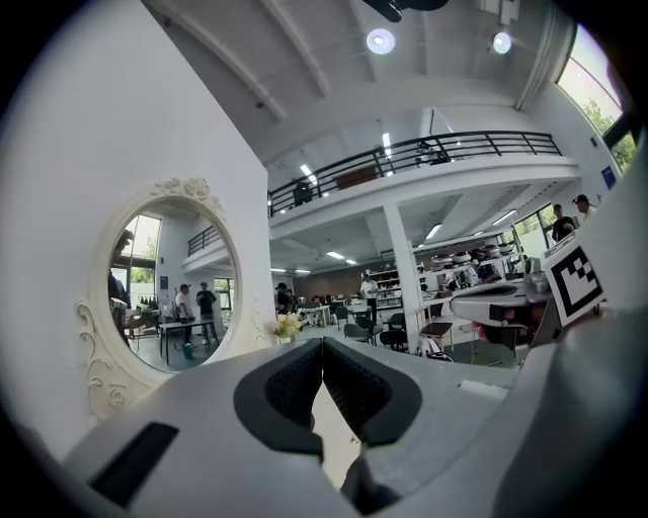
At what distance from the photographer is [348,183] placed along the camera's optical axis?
2.860 m

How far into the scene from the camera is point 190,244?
430 mm

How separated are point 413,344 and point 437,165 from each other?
2882 mm

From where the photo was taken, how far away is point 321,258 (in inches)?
192.79

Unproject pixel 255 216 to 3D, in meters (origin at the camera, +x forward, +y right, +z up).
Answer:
(0.771, -0.366, 0.235)

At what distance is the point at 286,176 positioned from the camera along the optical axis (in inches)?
168.97

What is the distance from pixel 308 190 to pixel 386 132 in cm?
274.1

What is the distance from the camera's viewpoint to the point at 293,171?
4.179 meters

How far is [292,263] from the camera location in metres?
4.869

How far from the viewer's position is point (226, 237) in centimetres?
55.8

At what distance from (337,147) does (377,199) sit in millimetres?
2571

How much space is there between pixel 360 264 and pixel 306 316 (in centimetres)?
285.2

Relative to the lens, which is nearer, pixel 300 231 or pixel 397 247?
pixel 397 247

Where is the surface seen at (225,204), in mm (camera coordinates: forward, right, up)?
(555, -410, 228)

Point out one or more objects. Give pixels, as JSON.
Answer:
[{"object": "mirror", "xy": [167, 279]}]

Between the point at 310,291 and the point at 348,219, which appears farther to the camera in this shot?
the point at 310,291

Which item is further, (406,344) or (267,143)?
(267,143)

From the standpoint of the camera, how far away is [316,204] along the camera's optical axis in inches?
107.72
